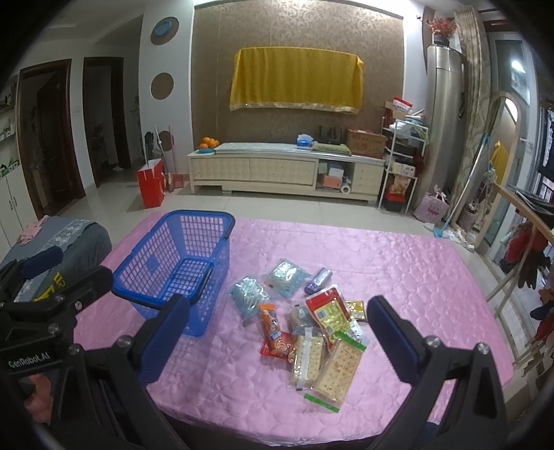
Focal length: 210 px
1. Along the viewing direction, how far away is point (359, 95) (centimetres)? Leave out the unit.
142.4
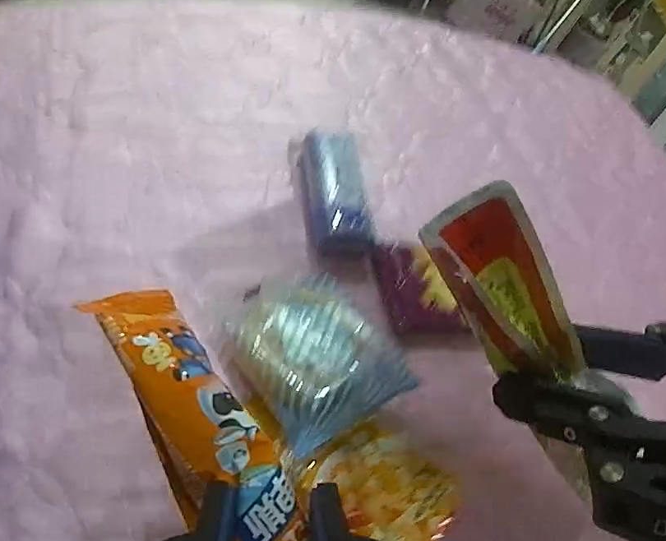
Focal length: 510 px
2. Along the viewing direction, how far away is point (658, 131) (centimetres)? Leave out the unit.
154.4
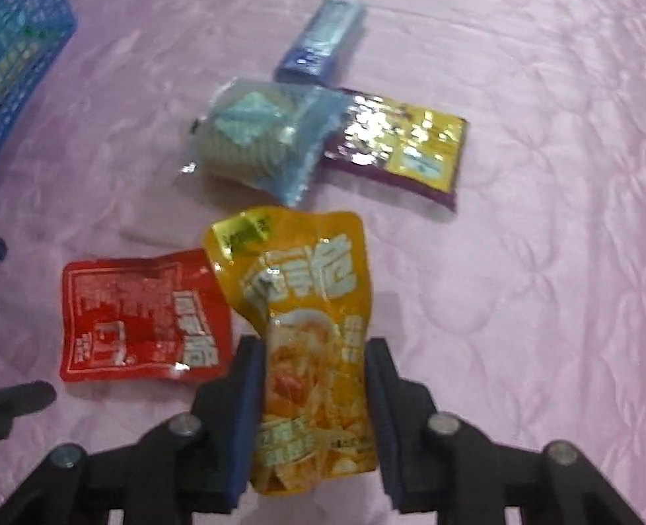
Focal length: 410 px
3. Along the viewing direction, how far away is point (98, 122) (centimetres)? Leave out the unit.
21.1
